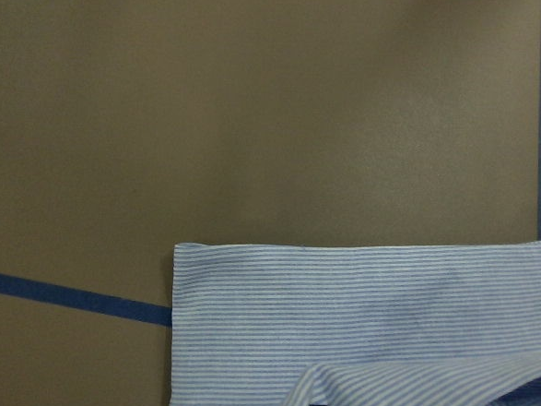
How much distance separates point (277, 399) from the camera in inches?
8.85

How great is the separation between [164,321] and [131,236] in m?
0.051

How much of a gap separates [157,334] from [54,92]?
0.155 meters

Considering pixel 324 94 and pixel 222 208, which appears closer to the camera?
pixel 222 208

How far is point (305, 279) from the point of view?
243 millimetres

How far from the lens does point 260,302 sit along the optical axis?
0.776ft

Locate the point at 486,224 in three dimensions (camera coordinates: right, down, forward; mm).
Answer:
(139, 14, 274)

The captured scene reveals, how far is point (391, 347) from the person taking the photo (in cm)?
24.0

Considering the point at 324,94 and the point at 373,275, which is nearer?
the point at 373,275

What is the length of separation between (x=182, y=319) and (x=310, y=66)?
0.583ft

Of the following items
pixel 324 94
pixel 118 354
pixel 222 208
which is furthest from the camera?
pixel 324 94

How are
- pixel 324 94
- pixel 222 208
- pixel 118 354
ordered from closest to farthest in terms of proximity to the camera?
pixel 118 354 < pixel 222 208 < pixel 324 94

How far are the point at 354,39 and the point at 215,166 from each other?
0.435 feet

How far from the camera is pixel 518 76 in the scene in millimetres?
304

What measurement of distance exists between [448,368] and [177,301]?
142mm

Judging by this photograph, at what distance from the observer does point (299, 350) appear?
233 mm

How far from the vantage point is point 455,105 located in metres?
0.292

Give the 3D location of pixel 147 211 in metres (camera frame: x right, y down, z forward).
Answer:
(-0.071, 0.005, 0.248)

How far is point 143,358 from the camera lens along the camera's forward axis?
0.230m

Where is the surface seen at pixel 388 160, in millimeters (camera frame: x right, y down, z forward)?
(76, -28, 276)

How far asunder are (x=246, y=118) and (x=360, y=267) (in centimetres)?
11.5

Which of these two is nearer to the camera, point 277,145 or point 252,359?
point 252,359

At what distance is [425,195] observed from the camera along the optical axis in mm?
274
